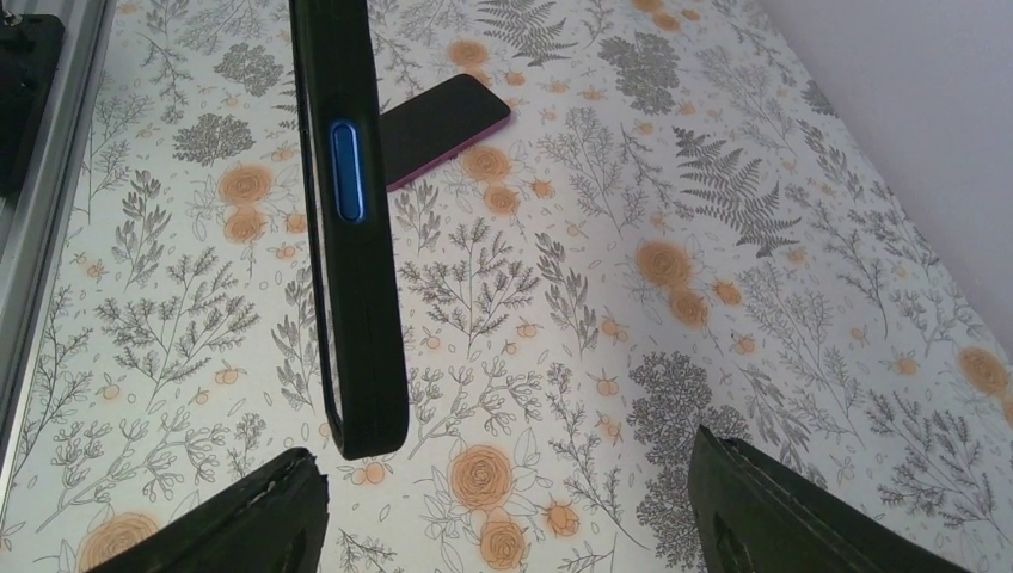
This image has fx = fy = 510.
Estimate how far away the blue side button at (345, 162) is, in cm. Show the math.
Actual span ≈ 1.8 cm
Endpoints: (341, 120), (352, 221)
Apparent span = √((352 − 341)² + (221 − 120)²) = 102 px
Depth = focal length × actual span / apparent span = 510 × 1.8 / 102 = 9.0 cm
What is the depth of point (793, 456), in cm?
35.1
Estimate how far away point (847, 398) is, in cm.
37.8
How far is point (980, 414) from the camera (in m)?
0.384
